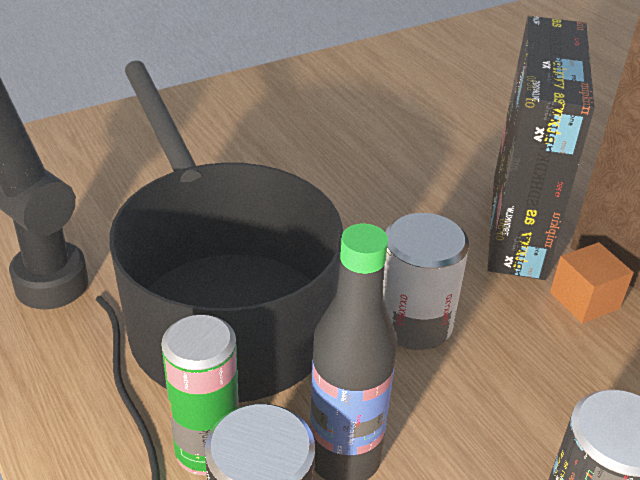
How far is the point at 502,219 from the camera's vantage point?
2.721 ft

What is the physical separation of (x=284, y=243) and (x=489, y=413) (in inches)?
10.27

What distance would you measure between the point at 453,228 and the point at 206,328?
10.00 inches

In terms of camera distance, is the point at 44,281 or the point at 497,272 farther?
the point at 497,272

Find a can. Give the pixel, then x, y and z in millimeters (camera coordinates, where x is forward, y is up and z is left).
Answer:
[424, 278], at (725, -33, -89)

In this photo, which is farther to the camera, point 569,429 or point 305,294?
point 305,294

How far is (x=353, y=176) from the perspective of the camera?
994 mm

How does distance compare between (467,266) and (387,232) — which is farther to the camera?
(467,266)

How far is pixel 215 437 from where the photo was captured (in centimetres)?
57.1

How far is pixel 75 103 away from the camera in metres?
2.576

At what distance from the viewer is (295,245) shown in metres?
0.842

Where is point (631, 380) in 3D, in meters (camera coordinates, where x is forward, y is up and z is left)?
(0.769, -0.127, -0.282)

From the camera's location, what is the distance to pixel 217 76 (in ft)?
3.812

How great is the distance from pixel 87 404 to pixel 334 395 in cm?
24.2

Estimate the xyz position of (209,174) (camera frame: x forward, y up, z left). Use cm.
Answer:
(80.9, 6.2, 10.5)

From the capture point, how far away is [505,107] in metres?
1.127

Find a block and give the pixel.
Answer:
(591, 282)

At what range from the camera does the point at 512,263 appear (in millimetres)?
861

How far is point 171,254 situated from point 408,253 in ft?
0.828
